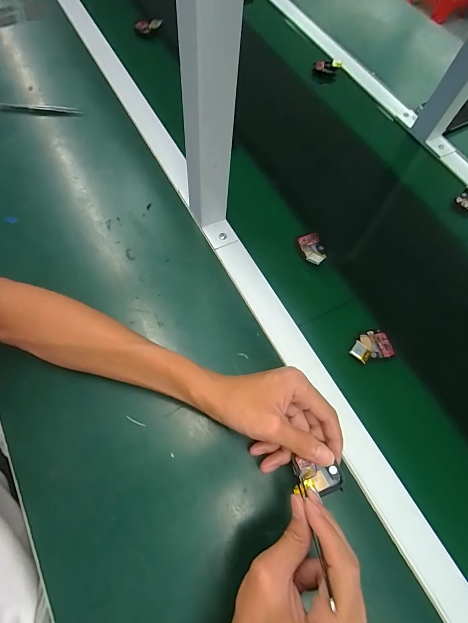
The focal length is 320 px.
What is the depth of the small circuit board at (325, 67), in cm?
63.6
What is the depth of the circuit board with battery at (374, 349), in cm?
39.4
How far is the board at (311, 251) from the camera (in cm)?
44.6
